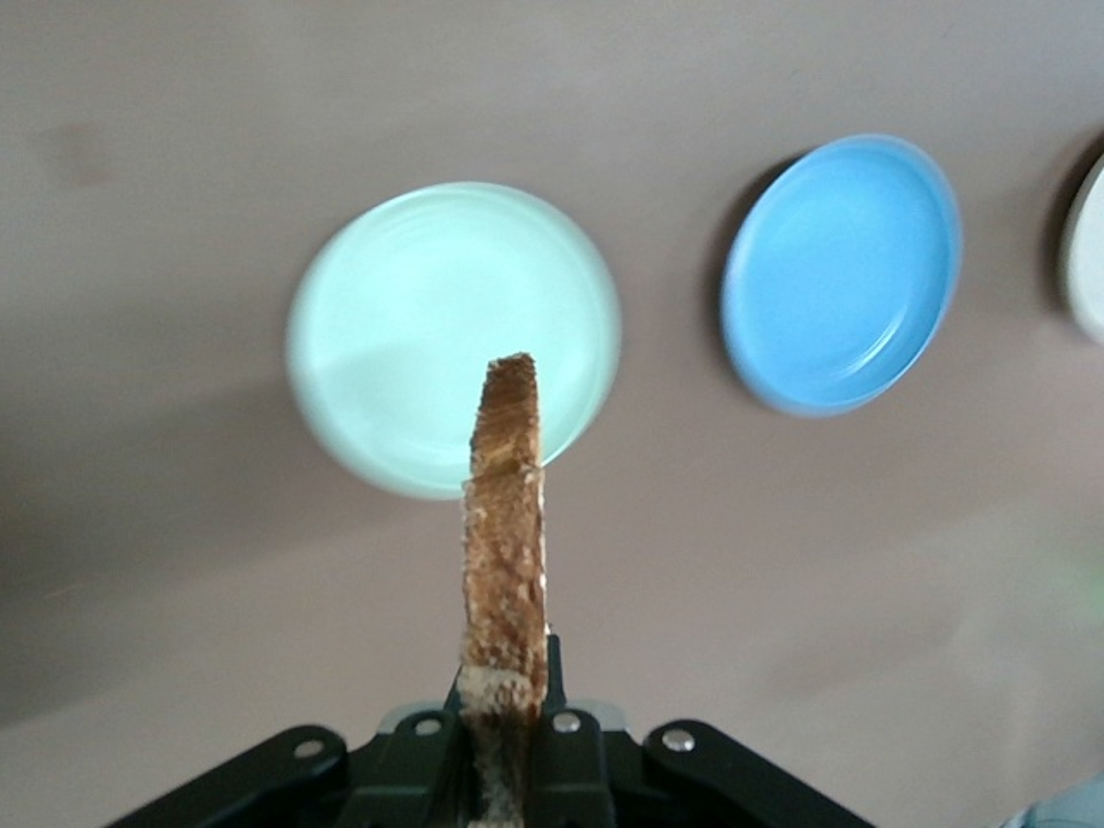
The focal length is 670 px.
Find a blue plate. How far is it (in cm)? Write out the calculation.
Position in the image: (842, 273)
Edges: (759, 397), (922, 151)
Span in the image = sqrt((922 - 759)**2 + (397 - 151)**2) = 295 px
Actual span ~ 20.7 cm
Distance = focal length * actual span / span in the image = 670 * 20.7 / 295 = 47.0 cm
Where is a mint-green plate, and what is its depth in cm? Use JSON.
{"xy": [452, 337], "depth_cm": 43.8}
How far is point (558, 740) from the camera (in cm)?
11.1
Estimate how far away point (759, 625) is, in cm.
61.1
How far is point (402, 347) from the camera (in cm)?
43.0
